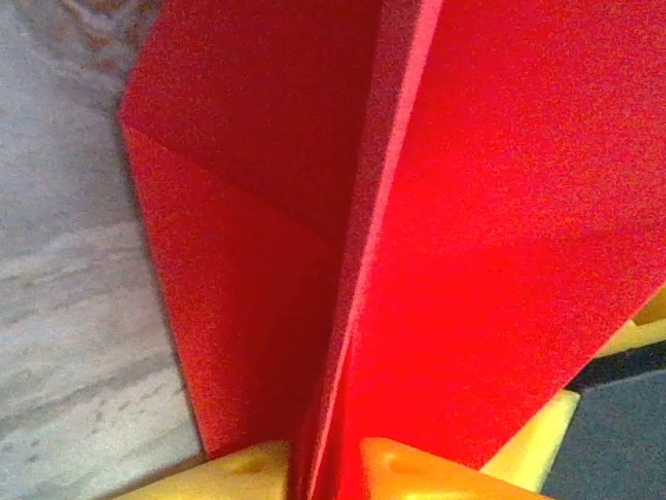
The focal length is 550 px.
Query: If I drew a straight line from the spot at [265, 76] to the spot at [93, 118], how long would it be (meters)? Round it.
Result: about 0.02 m
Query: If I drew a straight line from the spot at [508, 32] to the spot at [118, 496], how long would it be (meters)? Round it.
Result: about 0.08 m
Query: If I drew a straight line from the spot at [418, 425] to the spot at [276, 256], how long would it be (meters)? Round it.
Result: about 0.04 m
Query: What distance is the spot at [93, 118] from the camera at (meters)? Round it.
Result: about 0.05 m
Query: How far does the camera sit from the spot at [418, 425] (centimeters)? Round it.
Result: about 9 cm
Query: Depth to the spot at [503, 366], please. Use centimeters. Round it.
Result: about 8 cm
